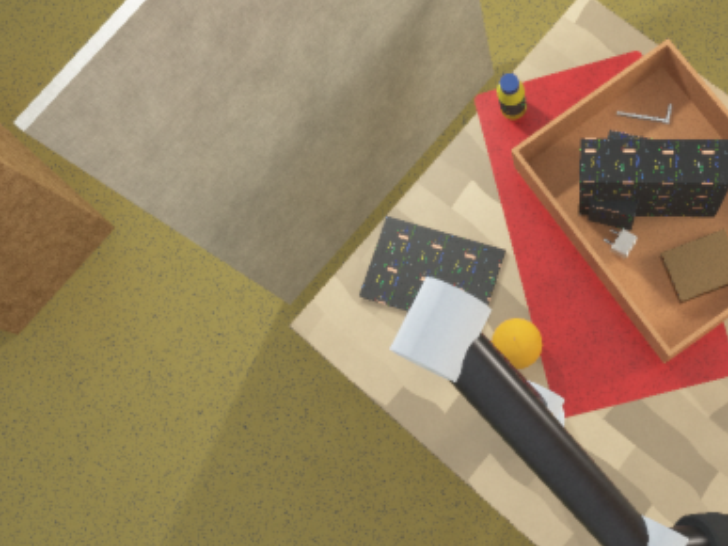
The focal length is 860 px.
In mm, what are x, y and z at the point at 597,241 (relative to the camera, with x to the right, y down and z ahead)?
(370, -51, 1345)

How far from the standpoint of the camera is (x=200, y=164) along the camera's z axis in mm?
1512

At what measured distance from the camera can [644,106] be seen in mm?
1381

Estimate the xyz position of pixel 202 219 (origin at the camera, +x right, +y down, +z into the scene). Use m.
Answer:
(-0.284, -0.094, 1.624)

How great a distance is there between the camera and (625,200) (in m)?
1.274

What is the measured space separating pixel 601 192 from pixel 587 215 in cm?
10.9

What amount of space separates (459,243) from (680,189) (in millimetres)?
359

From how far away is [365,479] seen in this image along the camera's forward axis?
201.1cm

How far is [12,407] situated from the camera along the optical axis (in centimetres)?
227.0

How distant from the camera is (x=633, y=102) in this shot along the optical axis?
1.387 metres

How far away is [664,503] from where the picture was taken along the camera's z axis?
4.020 feet

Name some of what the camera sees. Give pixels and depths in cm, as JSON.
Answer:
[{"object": "box", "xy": [657, 174], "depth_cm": 119.5}, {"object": "book", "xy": [424, 256], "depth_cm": 140.1}]

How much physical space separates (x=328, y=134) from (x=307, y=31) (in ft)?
0.984

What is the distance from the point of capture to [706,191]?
3.946 feet
